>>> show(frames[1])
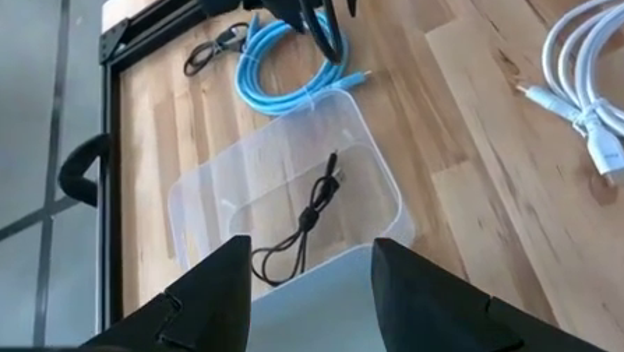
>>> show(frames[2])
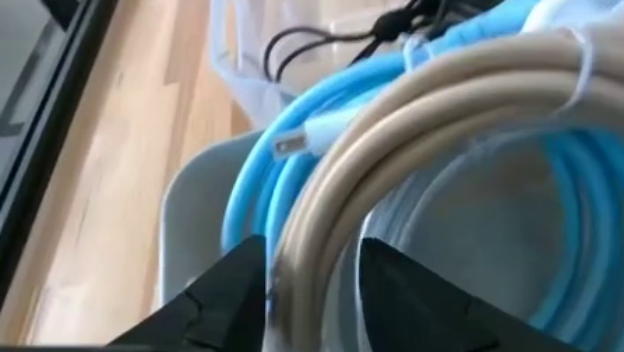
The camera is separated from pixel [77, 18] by 0.365 metres.
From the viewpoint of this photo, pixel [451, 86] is 0.101 metres away.
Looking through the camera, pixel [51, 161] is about 0.296 metres away.
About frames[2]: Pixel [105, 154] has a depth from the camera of 0.292 metres.
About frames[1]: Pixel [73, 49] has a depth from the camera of 2.519 metres.
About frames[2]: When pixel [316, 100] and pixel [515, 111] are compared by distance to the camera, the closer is pixel [515, 111].
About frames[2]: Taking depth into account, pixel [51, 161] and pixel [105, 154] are 0.041 metres apart.
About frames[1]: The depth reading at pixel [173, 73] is 0.618 metres.
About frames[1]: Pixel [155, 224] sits 0.526 metres from the camera.
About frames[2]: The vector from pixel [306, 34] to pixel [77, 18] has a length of 0.202 metres.
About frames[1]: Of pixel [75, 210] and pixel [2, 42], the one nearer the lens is pixel [75, 210].
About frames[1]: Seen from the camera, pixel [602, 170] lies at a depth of 0.337 metres.
